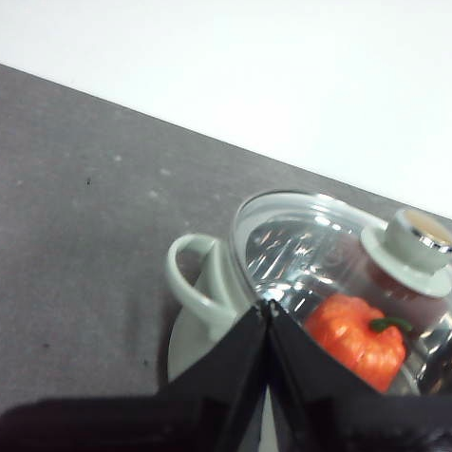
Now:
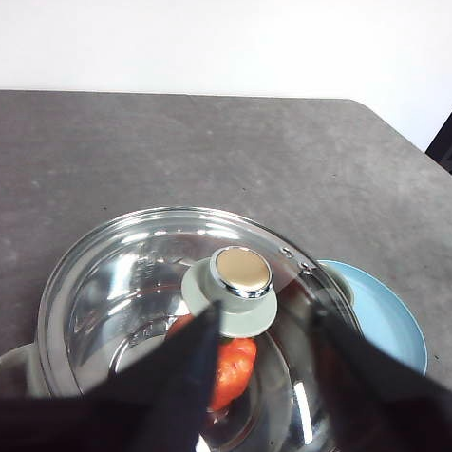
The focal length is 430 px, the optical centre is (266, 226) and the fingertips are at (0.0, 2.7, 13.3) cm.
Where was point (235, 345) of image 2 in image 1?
[391, 333]
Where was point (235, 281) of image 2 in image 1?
[423, 231]
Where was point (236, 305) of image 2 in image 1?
[419, 255]
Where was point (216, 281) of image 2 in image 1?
[404, 227]
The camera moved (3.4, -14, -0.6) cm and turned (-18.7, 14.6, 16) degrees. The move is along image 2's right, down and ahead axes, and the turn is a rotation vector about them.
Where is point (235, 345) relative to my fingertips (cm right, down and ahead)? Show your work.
Match in image 1: (391, 333)
Lens distortion: small
With the camera's turn undone = (391, 333) rotated by (18.7, -14.6, -16) degrees = (281, 169)
Parallax in y = 169 - 345 = -176 px
Pixels from centre = 169 - 226 = -57 px
Depth = (focal length * move down - pixels from centre * move ahead) / parallax = (430 * (-14) - (-57) * (-0.6)) / (-176) = (-6020 - 34.2) / (-176) = -6054.2 / (-176) = 34.4 cm
Right of the camera = (x - centre x) * depth / focal length = (235 - 266) * 34.4 / 430 = -2.5 cm
Down from the camera = (y - centre y) * depth / focal length = (345 - 226) * 34.4 / 430 = 9.5 cm
Offset = (right, down, depth) - fingertips = (-2.5, 9.5, 34.4) - (0.0, 2.7, 13.3) = (-2.5, 6.8, 21.1) cm
If I closed now, would that point be between the fingertips? no
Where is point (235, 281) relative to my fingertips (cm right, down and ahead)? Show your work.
Match in image 1: (423, 231)
Lens distortion: small
With the camera's turn undone = (423, 231) rotated by (18.7, -14.6, -16) degrees = (289, 61)
Parallax in y = 61 - 281 = -220 px
Pixels from centre = 61 - 226 = -165 px
Depth = (focal length * move down - pixels from centre * move ahead) / parallax = (430 * (-14) - (-165) * (-0.6)) / (-220) = (-6020 - 99) / (-220) = -6119 / (-220) = 27.8 cm
Right of the camera = (x - centre x) * depth / focal length = (235 - 266) * 27.8 / 430 = -2.0 cm
Down from the camera = (y - centre y) * depth / focal length = (281 - 226) * 27.8 / 430 = 3.6 cm
Offset = (right, down, depth) - fingertips = (-2.0, 3.6, 27.8) - (0.0, 2.7, 13.3) = (-2.0, 0.9, 14.5) cm
If I closed now, would that point be between the fingertips? no
